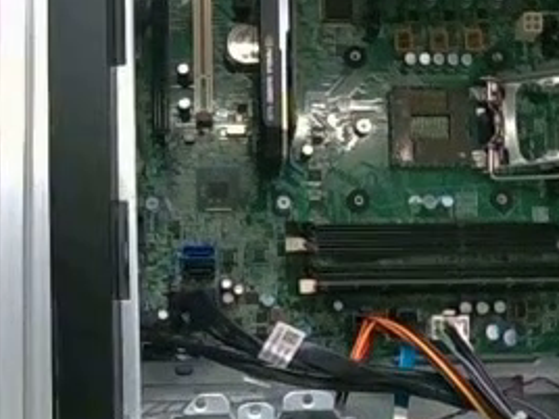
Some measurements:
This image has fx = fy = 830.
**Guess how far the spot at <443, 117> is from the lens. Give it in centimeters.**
44.1 cm

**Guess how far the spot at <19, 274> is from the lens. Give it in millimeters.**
431 mm

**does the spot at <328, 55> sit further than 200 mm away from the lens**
yes

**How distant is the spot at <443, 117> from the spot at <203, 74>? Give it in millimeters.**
125 mm

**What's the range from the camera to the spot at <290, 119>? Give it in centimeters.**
36.9 cm

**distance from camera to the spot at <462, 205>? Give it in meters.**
0.434 m

